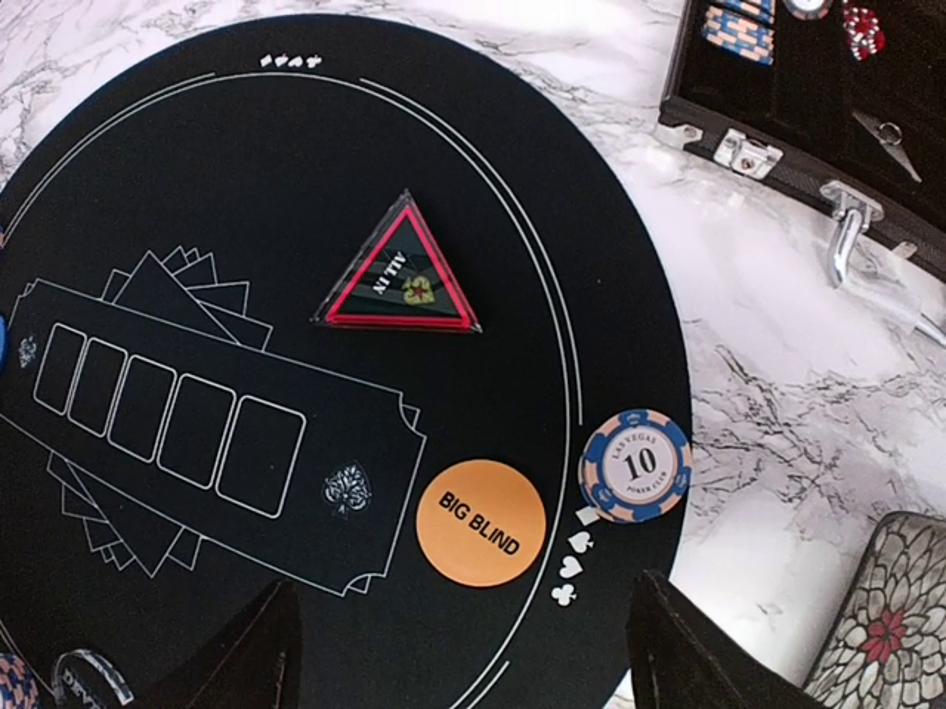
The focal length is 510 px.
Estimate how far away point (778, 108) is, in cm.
19.4
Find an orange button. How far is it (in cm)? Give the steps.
Position in the image: (481, 510)
Endpoints: (425, 495), (538, 552)
Span in the image = √((538 − 425)² + (552 − 495)²) = 127 px
Physical span ≈ 4.8 cm
Distance from the camera = focal length × physical span / span in the image = 510 × 4.8 / 127 = 19.3 cm
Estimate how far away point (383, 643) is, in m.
0.180
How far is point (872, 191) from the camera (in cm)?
17.0
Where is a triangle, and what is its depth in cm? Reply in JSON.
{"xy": [399, 284], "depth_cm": 20.6}
